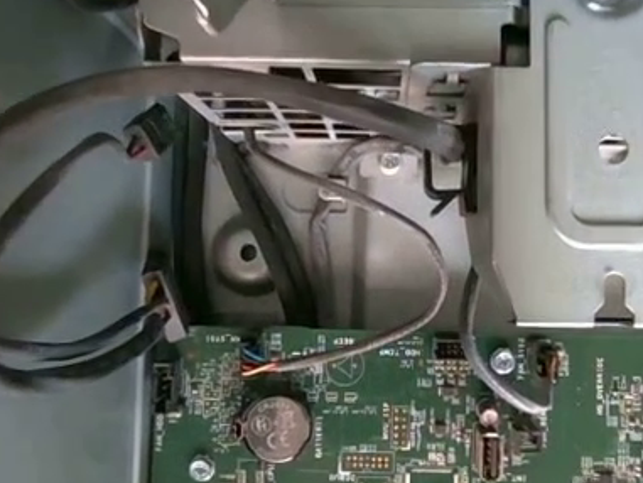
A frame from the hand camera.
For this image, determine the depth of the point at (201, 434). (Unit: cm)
21.7 cm
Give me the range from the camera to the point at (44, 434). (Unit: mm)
157 mm
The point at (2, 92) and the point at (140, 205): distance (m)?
0.076 m
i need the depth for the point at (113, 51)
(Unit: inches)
7.4 in
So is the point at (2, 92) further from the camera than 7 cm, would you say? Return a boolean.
true
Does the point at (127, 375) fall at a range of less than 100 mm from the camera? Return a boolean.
false
